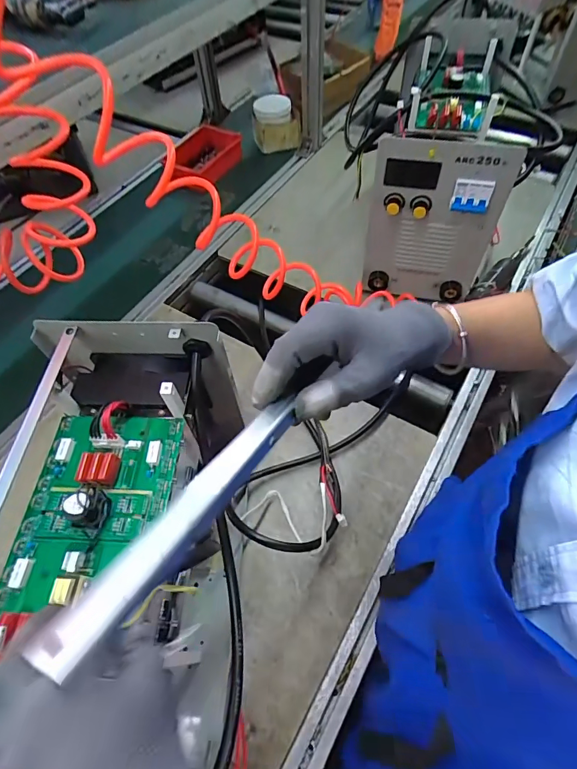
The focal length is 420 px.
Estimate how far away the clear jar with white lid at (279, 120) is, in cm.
119.7
